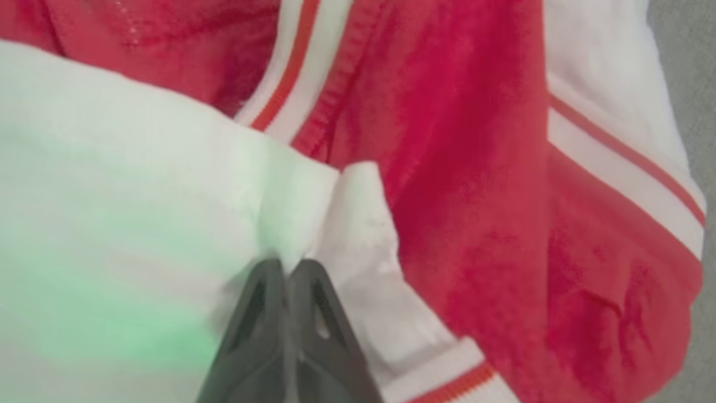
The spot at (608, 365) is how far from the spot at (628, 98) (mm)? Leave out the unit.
83
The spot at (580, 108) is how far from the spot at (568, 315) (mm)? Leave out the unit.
66
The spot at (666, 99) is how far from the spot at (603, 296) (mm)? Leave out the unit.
77
